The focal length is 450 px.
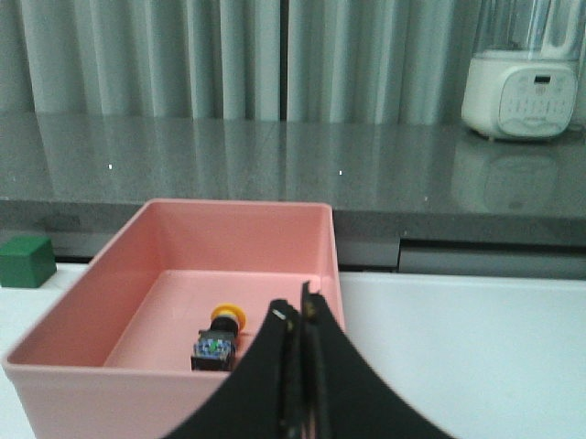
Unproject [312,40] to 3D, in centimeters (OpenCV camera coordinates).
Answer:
(5.6, -41.9, 112.8)

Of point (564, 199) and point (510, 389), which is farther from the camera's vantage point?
point (564, 199)

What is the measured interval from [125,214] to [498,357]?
481mm

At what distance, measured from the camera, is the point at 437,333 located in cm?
50.8

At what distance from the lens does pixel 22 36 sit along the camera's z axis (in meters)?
1.197

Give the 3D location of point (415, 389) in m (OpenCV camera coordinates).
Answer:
(0.118, 0.170, 0.427)

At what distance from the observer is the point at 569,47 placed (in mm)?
914

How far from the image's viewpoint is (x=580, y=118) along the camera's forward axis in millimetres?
1071

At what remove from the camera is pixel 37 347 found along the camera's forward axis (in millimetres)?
348

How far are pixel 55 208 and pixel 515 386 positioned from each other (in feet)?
1.916

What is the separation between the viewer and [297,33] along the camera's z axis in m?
1.109

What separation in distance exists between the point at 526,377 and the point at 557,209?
0.859ft

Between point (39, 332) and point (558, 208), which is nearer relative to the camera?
point (39, 332)

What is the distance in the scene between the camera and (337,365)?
0.263 feet

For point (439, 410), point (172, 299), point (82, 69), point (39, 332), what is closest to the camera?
point (39, 332)

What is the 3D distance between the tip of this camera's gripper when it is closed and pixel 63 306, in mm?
333

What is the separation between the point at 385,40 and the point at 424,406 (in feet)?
2.994

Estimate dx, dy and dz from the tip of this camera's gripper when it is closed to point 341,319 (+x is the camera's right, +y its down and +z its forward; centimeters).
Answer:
(3.8, 5.5, 23.8)

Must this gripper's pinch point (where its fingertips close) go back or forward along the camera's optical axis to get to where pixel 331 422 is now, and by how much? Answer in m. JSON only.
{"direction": "back", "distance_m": 0.053}

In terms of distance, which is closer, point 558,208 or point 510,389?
point 510,389

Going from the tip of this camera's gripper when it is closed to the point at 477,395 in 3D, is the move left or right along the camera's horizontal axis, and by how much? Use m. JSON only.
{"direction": "right", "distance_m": 0.170}

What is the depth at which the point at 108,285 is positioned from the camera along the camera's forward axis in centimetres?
46.3

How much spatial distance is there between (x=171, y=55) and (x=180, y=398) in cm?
101.8

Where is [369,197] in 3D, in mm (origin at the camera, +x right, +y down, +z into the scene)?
(114, -17, 649)

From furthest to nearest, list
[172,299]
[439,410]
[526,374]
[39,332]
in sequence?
[172,299], [526,374], [439,410], [39,332]

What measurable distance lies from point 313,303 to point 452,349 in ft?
1.402

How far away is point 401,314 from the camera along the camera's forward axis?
54.2 cm
